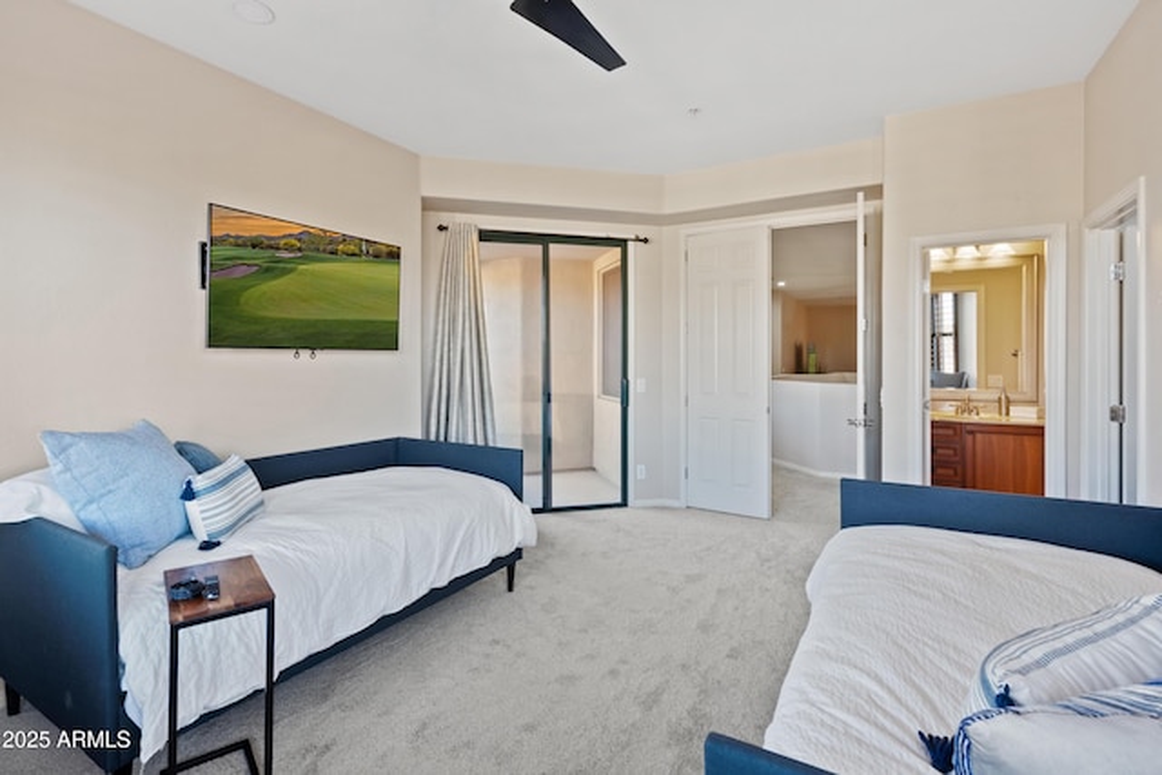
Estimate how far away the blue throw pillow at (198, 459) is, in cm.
253.5
